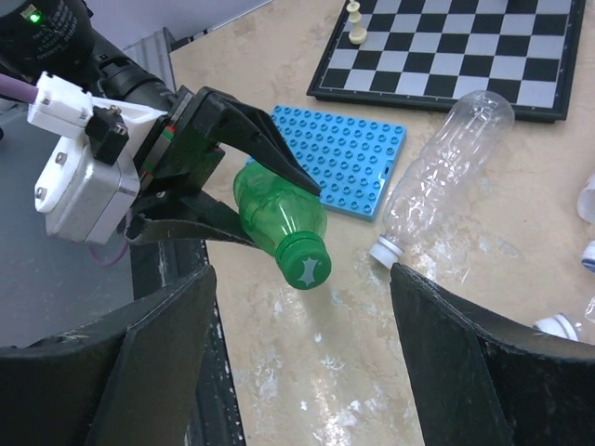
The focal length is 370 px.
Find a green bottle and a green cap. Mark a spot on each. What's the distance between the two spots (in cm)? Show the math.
Green bottle: pixel (282, 216), depth ≈ 24.0 cm
Green cap: pixel (302, 257), depth ≈ 21.0 cm
Difference in the image plane ≈ 2.8 cm
Depth difference = 24.0 - 21.0 = 3.0 cm
Distance = sqrt(difference in the image plane^2 + depth difference^2) = sqrt(2.8^2 + 3.0^2) = 4.1 cm
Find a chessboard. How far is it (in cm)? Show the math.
Pixel: (430, 51)
Edges: (330, 38), (575, 62)
Apparent size = sqrt((575 - 330)^2 + (62 - 38)^2) = 246 px
Real size ≈ 31.3 cm
Distance = focal length * real size / apparent size = 370 * 31.3 / 246 = 47.1 cm
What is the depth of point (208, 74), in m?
0.618
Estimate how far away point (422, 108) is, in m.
0.463
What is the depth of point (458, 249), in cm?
39.3
